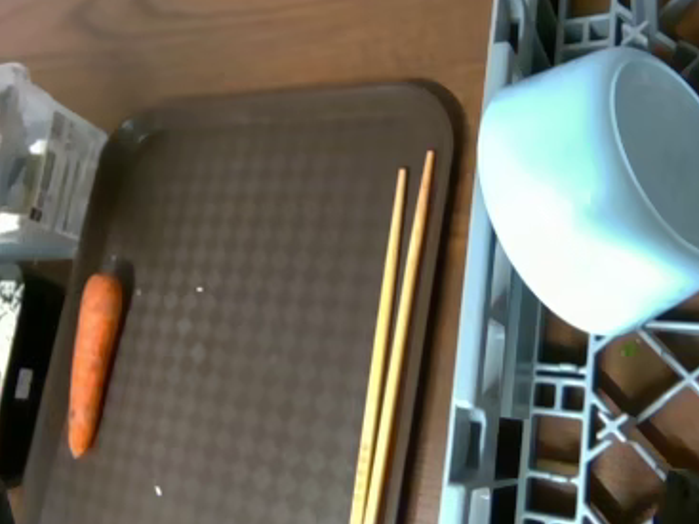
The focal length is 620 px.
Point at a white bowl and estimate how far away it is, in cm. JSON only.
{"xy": [606, 168], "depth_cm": 21.0}
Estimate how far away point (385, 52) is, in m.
0.418
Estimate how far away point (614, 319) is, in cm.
23.5
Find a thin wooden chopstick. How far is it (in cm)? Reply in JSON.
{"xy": [399, 191], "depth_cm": 38.3}
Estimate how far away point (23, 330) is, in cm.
47.7
